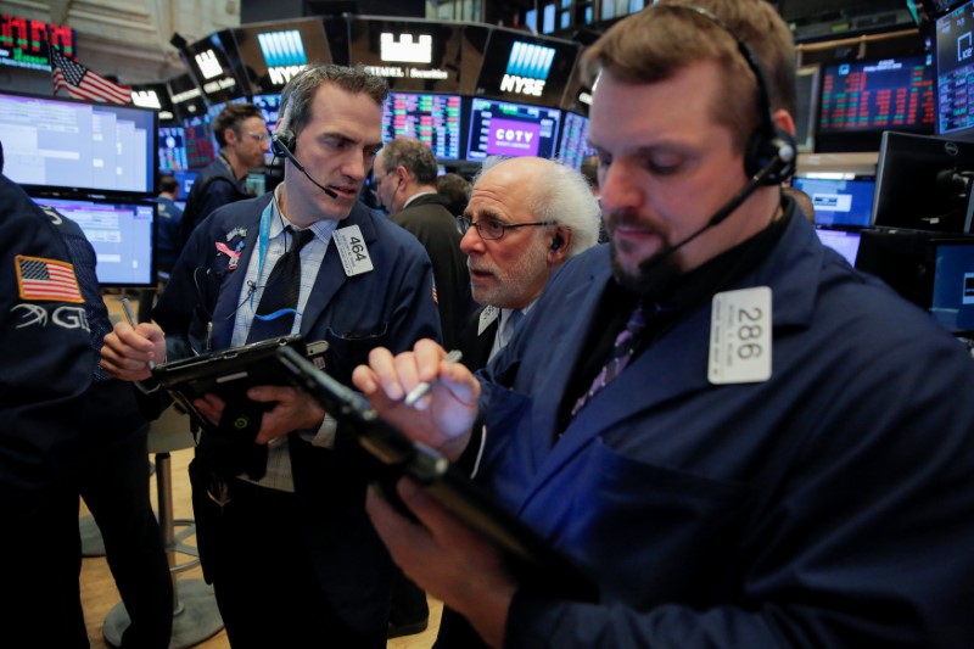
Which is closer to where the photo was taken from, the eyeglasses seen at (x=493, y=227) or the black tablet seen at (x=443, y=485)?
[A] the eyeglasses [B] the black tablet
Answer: [B]
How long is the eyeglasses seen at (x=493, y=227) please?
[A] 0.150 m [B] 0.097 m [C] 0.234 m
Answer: [A]
